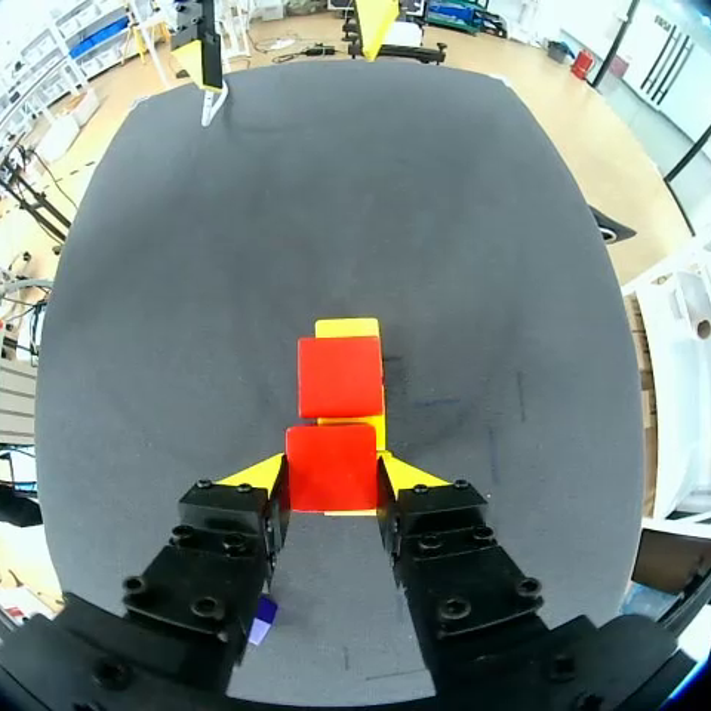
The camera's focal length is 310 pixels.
distance camera the top red cube at pixel <339, 369>
Answer in a sentence.
Answer:
It's about 11.3 centimetres away.
Determine whether the top red cube at pixel <339, 369> is narrower than 7 centimetres.
Answer:
yes
